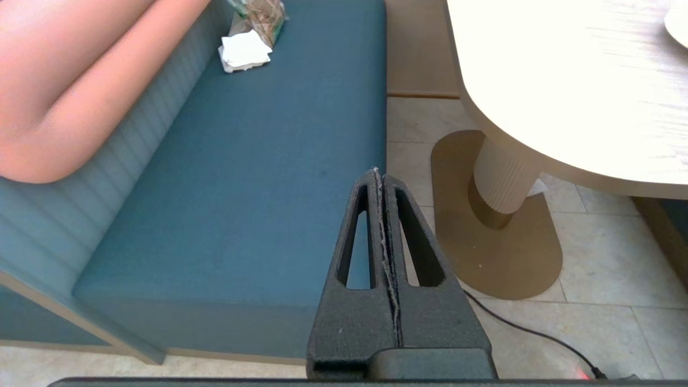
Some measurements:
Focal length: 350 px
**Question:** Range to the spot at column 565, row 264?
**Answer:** 101.1 cm

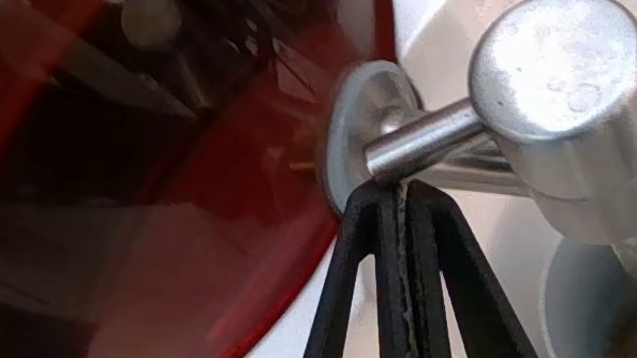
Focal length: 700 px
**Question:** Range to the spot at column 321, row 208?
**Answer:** 14.4 cm

